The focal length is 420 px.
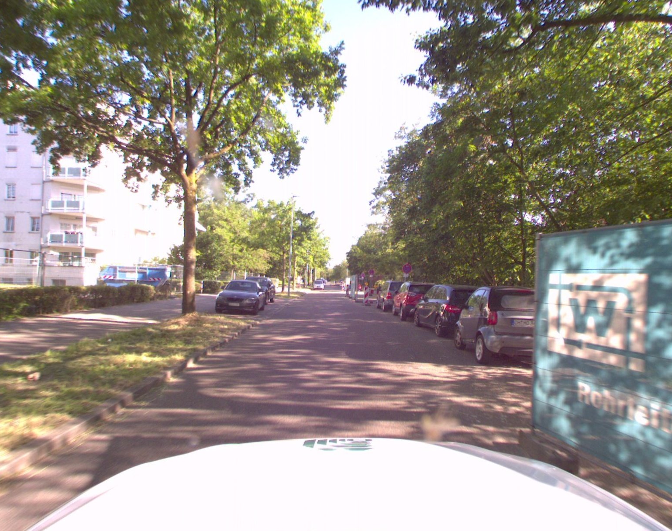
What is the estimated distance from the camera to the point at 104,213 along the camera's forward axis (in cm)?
3730

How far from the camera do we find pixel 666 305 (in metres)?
2.84

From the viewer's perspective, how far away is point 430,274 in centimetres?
2764

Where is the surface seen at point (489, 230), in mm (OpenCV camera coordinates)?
(6268, -1402, 17459)

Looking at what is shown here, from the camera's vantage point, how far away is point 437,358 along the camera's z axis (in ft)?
28.1

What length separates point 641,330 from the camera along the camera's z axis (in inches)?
119

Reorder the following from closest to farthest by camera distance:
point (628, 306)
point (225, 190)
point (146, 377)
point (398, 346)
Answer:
point (628, 306), point (146, 377), point (398, 346), point (225, 190)

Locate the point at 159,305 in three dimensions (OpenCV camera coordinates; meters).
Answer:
(-8.39, 1.86, 19.98)

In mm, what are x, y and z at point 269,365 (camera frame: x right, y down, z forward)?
(-1211, 1801, 7629)

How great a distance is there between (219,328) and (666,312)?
1055cm

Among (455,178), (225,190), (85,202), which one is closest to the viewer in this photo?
(455,178)

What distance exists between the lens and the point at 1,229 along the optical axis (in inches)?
1409

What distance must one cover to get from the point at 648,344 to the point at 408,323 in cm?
1301

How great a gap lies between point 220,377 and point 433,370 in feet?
11.8

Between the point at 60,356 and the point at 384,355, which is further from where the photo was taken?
the point at 384,355

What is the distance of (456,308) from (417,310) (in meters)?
3.27

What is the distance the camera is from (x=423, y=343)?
10723 mm

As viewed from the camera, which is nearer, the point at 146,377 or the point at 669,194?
the point at 146,377

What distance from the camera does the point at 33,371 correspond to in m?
6.23

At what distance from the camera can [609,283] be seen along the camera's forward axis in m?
3.27

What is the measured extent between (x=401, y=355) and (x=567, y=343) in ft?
17.3

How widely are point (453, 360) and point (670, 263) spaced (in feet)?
19.5

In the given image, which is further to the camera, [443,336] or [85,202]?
[85,202]
